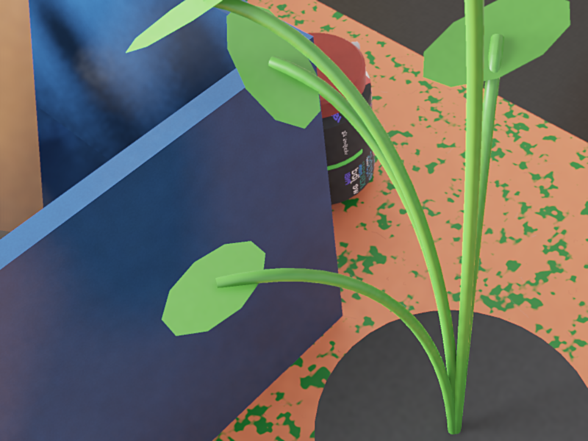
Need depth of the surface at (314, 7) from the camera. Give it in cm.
74.6

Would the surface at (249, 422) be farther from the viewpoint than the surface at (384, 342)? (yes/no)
yes

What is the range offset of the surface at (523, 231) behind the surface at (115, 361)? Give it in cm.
18.3

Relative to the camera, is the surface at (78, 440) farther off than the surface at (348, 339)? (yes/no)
no

